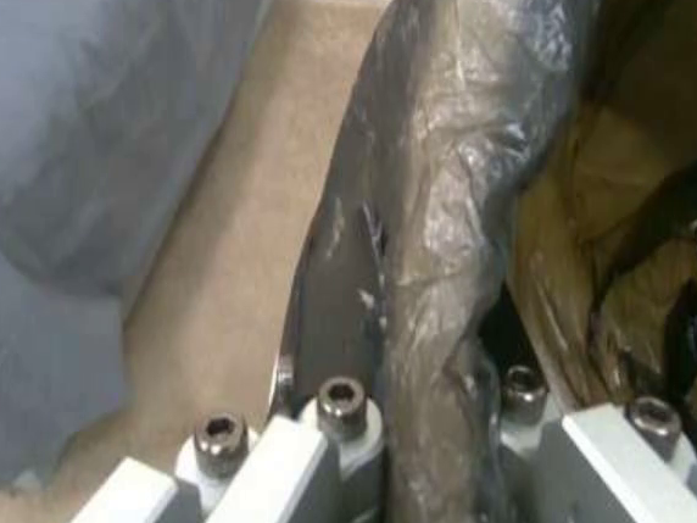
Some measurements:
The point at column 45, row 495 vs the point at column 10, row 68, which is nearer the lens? The point at column 10, row 68
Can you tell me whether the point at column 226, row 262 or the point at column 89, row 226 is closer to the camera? The point at column 89, row 226
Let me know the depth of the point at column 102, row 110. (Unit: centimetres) 48.3 cm
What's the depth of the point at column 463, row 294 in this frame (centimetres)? 10.7 cm
